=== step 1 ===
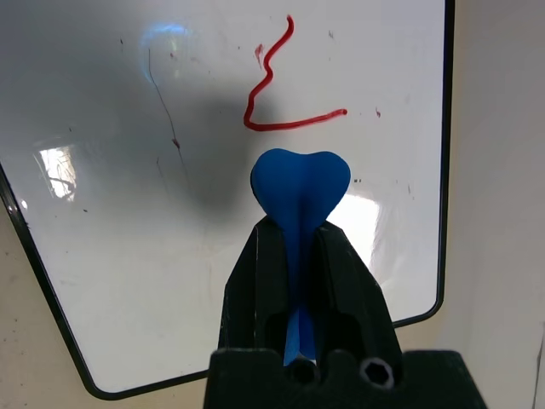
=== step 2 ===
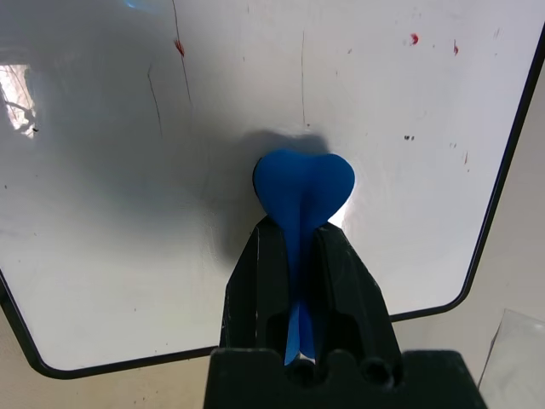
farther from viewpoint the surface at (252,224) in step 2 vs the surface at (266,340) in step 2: the surface at (252,224) in step 2
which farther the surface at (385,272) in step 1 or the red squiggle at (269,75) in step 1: the surface at (385,272) in step 1
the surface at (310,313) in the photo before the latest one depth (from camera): 10.5 centimeters
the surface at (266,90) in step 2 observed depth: 10.0 centimeters
